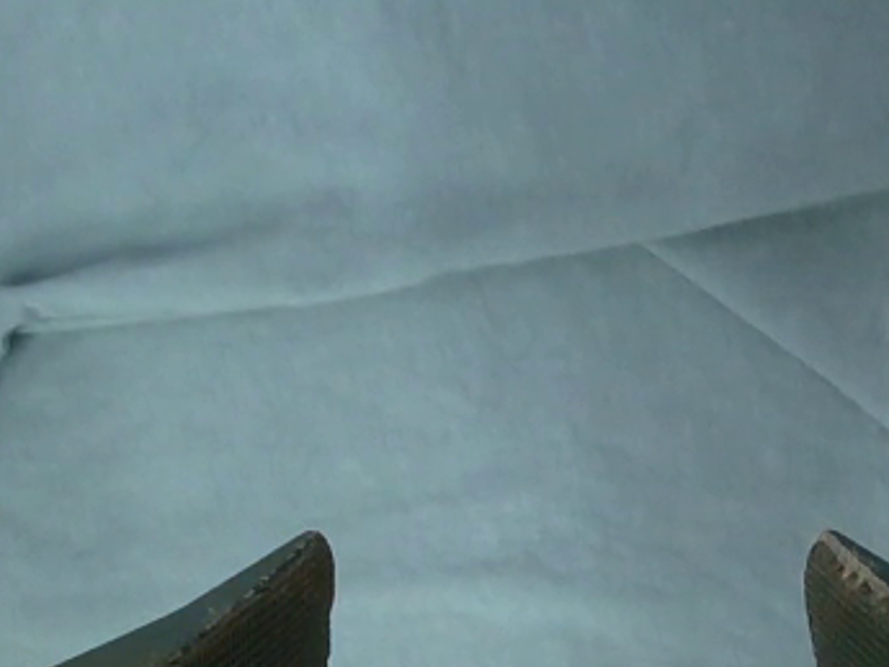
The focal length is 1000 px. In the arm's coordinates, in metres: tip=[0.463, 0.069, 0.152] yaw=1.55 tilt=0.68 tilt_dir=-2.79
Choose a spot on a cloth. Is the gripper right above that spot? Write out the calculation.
Cloth: at (565, 209)
Going straight down, the gripper lands at: (714, 385)
Error right in the picture ≈ -0.041 m
Error up in the picture ≈ 0.046 m
Picture right, in the arm's axes = (cos(yaw), sin(yaw)) = (cos(1.55), sin(1.55)) = (0.021, 1.000)
Picture up, in the arm's axes = (-sin(yaw), cos(yaw)) = (-1.000, 0.021)
Move = error right · picture right + error up · picture up = -0.041 · (0.021, 1.000) + 0.046 · (-1.000, 0.021) = (-0.047, -0.040) m
Goal = tip + move = (0.463, 0.069) + (-0.047, -0.040) = (0.416, 0.029) m
Distance to move = √((-0.047)² + (-0.040)²) = 0.062 m
Lined up (within 0.02 m)? 0.062 ≥ 0.02, so no
